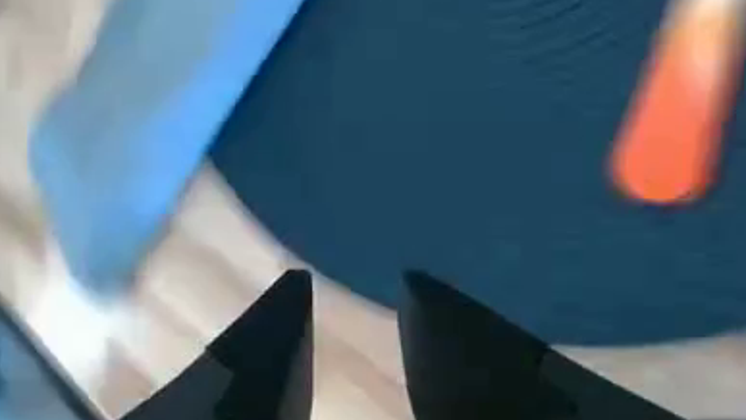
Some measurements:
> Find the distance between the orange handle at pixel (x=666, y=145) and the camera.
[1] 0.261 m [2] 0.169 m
[2]
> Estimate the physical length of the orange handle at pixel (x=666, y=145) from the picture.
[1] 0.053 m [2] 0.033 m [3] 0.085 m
[1]
